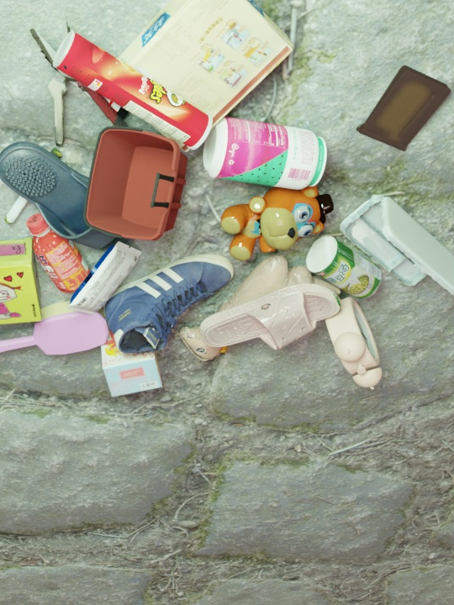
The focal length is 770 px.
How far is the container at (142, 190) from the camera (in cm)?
104.3
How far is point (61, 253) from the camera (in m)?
1.181
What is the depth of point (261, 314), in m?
1.252
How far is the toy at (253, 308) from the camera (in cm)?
135.6
